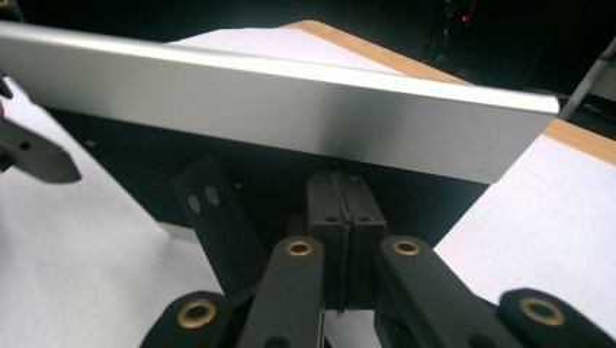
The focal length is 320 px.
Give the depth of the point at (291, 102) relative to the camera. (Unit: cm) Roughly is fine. 10
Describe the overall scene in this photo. A black robotic gripper reaches in from the bottom of the view towards a dark object with a long, smooth silver bar across it. The object rests on a white-covered table with a light wood edge, and the background is very dark. Part of another dark, pointed object shows at the left edge.
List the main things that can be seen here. A black gripper with brass-coloured fittings, a long silver bar on a dark object, a white table surface with a wooden edge, and a dark pointed part at the left.
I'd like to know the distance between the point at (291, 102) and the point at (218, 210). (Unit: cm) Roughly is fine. 6
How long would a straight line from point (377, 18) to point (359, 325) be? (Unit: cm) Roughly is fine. 144
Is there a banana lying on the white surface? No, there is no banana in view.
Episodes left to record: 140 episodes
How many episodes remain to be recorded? 140 episodes
